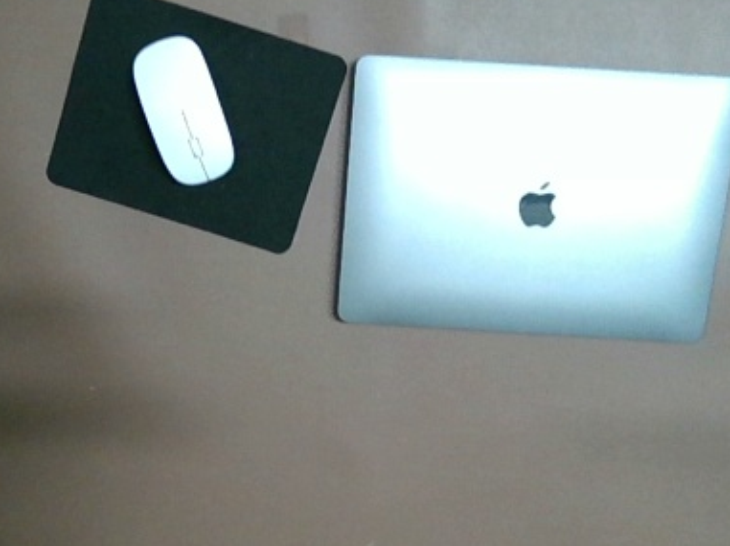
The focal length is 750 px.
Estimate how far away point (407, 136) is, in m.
0.586
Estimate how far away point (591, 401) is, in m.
0.629
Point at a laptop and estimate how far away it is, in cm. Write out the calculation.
Pixel: (525, 198)
Opposite edges: (348, 188), (723, 211)
Span in the image = sqrt((723 - 348)^2 + (211 - 188)^2) = 376 px
True span ≈ 30.2 cm
Depth = focal length * true span / span in the image = 750 * 30.2 / 376 = 60.2 cm
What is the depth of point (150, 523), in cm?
66.4
